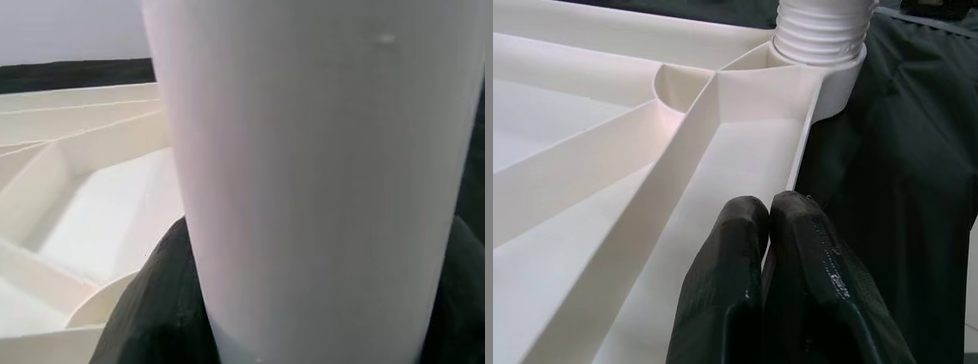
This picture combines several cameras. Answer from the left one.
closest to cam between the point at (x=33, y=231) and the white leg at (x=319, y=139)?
I'd say the white leg at (x=319, y=139).

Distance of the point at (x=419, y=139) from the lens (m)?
Close to 0.050 m.

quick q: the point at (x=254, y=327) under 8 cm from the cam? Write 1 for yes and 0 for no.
1

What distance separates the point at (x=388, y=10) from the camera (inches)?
It's 1.7 in away.

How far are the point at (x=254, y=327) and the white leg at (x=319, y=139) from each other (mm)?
It comes to 28 mm.

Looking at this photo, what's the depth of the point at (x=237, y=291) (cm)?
About 5.6 cm from the camera.

